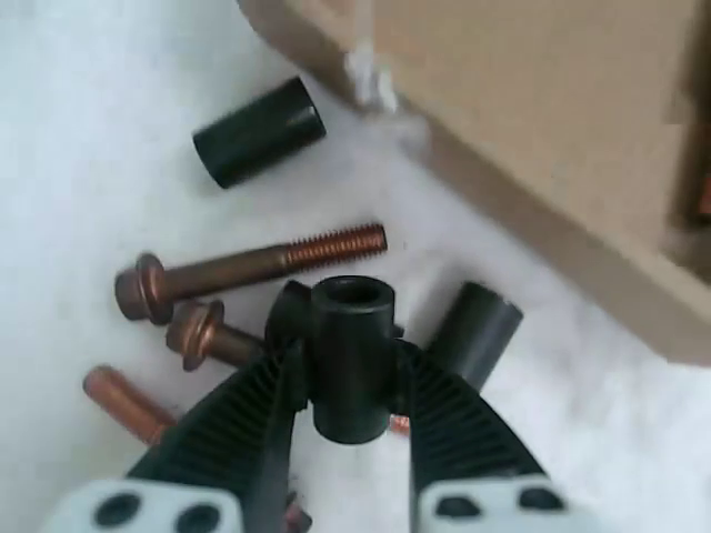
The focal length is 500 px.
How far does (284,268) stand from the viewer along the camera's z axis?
0.138m

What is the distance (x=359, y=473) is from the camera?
0.141m

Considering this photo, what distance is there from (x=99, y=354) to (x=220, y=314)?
0.137ft

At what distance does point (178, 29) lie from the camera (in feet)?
0.500

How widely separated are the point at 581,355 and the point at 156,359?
0.398ft

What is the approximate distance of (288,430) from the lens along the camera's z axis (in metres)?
0.106

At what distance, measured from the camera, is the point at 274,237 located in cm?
14.7

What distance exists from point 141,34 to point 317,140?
0.213ft

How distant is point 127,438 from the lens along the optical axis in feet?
0.474

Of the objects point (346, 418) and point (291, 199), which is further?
point (291, 199)

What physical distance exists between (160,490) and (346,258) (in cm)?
7.8

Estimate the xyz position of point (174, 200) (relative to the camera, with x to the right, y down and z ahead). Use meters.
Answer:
(-0.056, -0.020, 0.149)

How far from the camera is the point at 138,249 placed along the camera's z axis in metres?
0.149

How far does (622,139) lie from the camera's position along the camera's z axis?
14.0cm

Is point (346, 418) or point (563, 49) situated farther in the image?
point (563, 49)

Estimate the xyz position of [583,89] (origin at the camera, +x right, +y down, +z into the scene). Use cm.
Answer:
(6.2, -5.0, 14.2)

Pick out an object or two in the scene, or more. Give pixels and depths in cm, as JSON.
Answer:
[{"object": "loose bolts", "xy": [250, 270], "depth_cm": 13.7}, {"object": "black sleeve", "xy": [353, 355], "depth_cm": 11.0}]

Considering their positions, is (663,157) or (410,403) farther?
(663,157)
